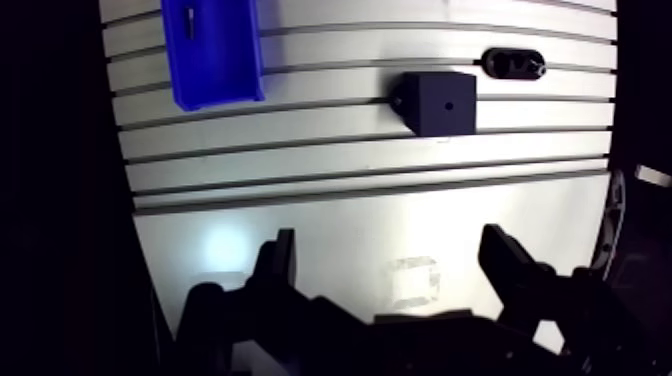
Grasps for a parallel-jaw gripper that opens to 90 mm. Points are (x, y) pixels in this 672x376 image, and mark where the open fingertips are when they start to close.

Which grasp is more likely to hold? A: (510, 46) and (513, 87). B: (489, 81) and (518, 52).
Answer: A

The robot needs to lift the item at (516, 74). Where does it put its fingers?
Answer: [[506, 93], [517, 38]]

